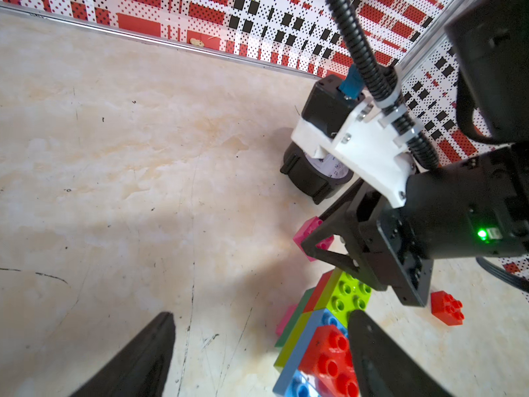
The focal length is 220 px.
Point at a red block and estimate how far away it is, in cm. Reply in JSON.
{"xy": [445, 306], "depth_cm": 31.3}
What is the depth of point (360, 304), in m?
0.186
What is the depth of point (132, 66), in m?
0.328
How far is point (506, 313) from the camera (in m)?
0.388
